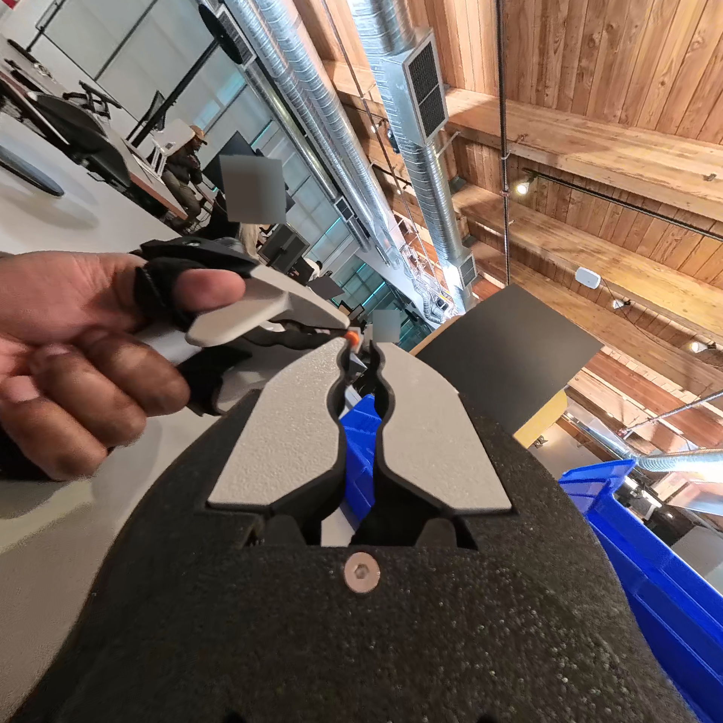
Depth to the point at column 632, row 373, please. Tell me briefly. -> The camera is 15.1 feet from the point at column 632, row 373.
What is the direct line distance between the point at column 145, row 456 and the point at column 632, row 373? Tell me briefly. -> About 20.1 feet, straight-line.
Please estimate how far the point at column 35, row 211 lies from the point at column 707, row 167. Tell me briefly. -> roughly 10.7 feet
